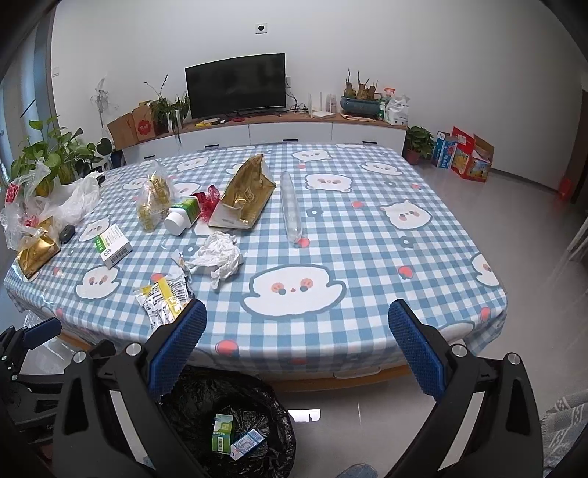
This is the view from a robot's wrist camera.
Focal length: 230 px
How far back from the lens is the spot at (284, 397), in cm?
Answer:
53.6 cm.
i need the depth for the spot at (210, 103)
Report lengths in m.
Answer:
1.356 m.
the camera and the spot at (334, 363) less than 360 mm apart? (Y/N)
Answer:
Y.
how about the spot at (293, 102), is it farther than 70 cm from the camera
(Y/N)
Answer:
Y.
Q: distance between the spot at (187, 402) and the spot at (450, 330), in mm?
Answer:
519 mm.
